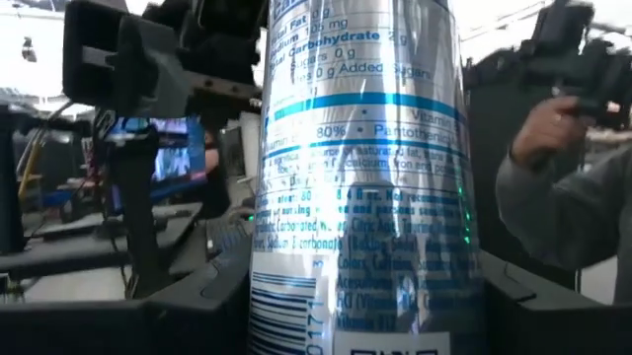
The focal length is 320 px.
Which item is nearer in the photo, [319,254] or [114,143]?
[319,254]

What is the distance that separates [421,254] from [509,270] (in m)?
0.025

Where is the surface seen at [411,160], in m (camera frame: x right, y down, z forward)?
(0.019, -0.004, 0.065)

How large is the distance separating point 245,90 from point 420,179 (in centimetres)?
20.5

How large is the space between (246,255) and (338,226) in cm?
2.9

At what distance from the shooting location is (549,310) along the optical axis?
0.174 ft

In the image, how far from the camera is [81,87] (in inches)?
7.60

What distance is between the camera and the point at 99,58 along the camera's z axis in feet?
0.629

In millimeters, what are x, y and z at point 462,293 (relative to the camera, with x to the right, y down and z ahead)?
(28, 22, 63)

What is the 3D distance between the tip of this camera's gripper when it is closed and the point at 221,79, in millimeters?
175

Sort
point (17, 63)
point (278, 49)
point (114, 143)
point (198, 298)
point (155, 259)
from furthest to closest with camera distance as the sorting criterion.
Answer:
point (17, 63) → point (155, 259) → point (114, 143) → point (278, 49) → point (198, 298)

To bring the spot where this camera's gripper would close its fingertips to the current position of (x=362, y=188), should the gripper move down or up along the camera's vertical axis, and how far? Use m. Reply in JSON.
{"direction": "up", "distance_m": 0.017}

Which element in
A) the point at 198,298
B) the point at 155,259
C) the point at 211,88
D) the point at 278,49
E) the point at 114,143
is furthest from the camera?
the point at 155,259

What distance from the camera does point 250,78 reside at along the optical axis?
0.806ft

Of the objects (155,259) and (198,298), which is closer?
(198,298)

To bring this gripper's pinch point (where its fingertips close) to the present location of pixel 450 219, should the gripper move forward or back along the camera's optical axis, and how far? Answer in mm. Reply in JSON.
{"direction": "back", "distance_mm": 44}

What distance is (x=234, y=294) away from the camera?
6.3 centimetres

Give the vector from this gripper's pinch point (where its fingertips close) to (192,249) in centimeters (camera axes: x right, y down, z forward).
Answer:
(-41.1, 20.1, 89.9)

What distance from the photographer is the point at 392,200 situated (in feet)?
0.206

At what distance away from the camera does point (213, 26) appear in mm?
236

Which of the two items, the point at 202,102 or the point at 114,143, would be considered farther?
the point at 114,143

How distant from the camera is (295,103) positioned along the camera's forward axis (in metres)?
0.072

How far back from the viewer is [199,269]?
70mm

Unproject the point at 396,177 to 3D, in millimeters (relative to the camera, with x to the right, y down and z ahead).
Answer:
(15, -1, 64)

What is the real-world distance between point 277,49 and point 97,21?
0.553 feet

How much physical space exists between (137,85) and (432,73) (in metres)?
0.187
